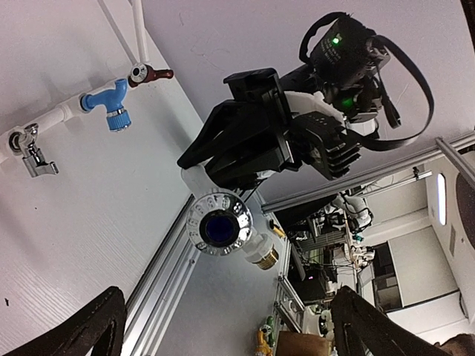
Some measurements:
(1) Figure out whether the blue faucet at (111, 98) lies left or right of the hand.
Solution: Left
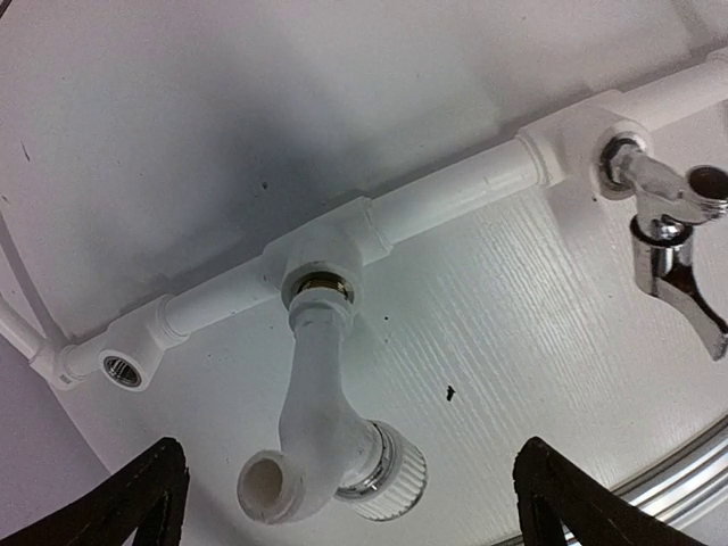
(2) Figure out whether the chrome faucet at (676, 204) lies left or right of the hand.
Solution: Right
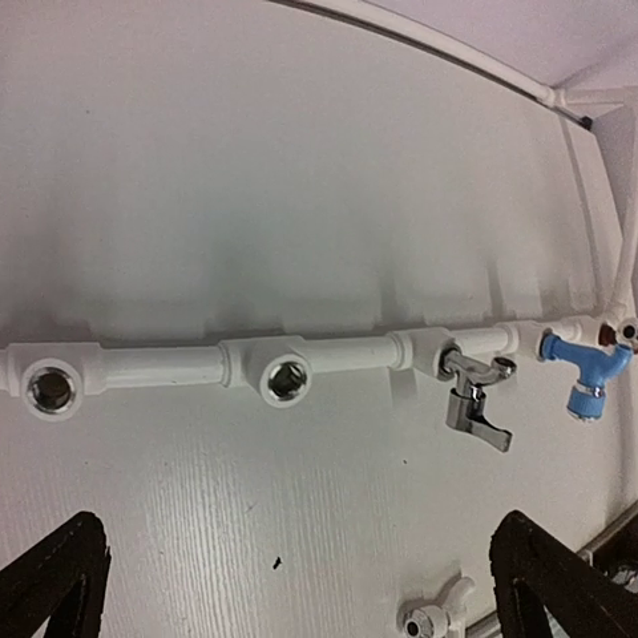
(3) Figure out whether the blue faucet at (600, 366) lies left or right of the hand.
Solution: Right
